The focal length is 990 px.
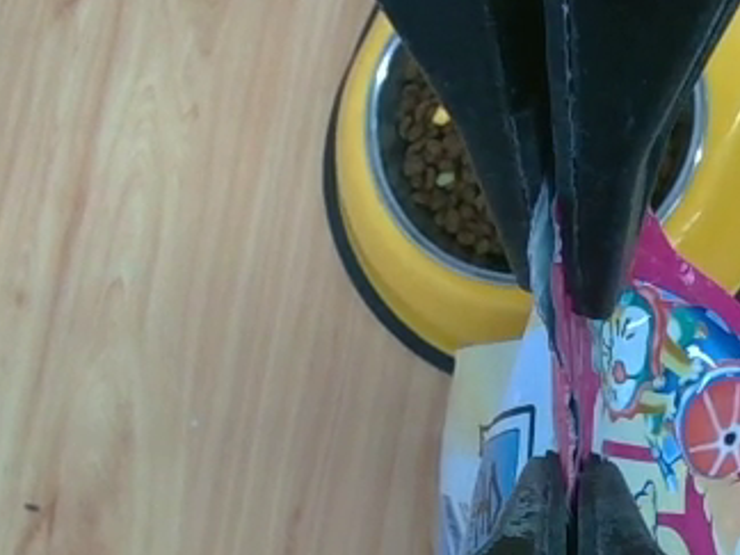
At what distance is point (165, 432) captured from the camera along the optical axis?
0.48 meters

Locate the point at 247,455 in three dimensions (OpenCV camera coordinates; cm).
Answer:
(-5.3, 8.2, 46.4)

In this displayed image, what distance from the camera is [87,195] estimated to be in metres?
0.52

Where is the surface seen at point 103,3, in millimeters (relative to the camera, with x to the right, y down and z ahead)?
(-126, -134, 539)

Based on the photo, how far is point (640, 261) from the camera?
0.18 meters

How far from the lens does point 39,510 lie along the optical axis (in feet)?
1.64

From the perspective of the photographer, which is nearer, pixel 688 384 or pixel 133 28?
pixel 688 384

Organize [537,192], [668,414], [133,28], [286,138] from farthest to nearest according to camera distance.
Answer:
[133,28], [286,138], [668,414], [537,192]

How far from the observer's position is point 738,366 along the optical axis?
0.18 metres

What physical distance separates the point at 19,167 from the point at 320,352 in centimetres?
18.8

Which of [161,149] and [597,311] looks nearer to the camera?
[597,311]

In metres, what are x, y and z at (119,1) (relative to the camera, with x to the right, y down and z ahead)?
(-0.118, -0.135, 0.536)

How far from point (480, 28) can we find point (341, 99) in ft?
1.16

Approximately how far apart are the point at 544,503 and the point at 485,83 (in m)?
0.05

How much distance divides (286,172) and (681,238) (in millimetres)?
196

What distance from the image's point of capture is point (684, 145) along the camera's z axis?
0.37m

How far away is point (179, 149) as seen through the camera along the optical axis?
1.665ft

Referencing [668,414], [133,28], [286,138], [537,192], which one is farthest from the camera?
[133,28]

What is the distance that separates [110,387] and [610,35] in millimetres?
434

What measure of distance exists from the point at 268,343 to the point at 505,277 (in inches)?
5.05

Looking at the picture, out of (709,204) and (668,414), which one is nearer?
(668,414)

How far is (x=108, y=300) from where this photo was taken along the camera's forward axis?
0.51 meters

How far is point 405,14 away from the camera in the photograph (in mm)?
102
